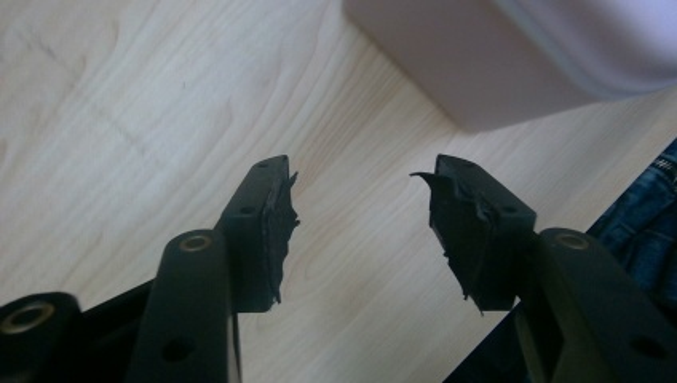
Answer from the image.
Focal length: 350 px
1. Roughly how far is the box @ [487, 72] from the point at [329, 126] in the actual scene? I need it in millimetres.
About 114 mm.
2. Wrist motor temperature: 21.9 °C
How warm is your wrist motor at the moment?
My wrist motor is at 21.9 °C.
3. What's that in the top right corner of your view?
It's a pale pinkish plastic container, like a box or tub.
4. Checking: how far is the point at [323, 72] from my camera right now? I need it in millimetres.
About 248 mm.
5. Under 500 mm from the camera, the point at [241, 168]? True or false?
True.
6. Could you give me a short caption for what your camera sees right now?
An open black gripper with ragged finger pads hovers over a pale surface, near a plastic container.
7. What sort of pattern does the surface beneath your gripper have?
Light wood grain
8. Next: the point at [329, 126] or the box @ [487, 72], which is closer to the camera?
The box @ [487, 72].
